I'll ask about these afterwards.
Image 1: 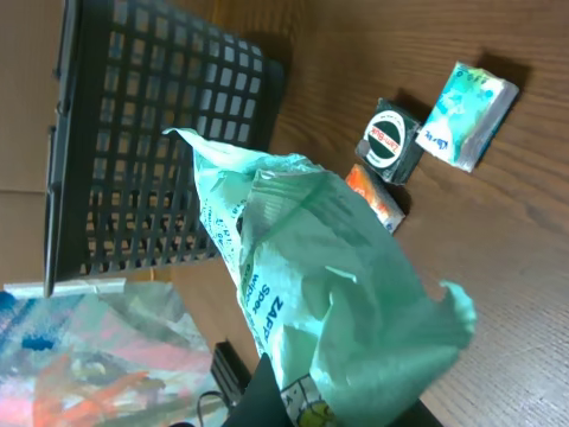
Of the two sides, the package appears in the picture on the right.
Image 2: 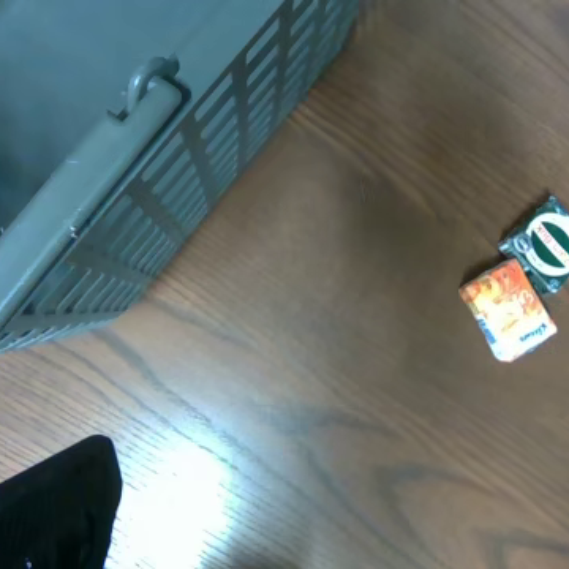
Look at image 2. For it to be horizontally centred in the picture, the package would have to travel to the left.
